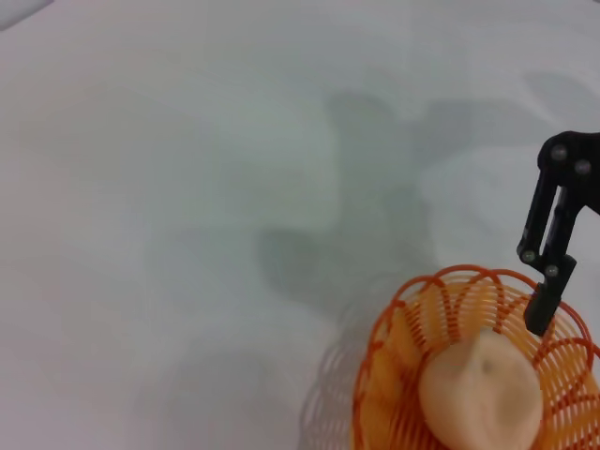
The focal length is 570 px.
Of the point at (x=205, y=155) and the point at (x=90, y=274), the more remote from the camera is the point at (x=205, y=155).
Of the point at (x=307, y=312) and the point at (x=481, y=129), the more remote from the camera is the point at (x=481, y=129).
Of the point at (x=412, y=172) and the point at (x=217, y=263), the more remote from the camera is the point at (x=412, y=172).
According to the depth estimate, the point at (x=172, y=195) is 37.2 cm from the camera.
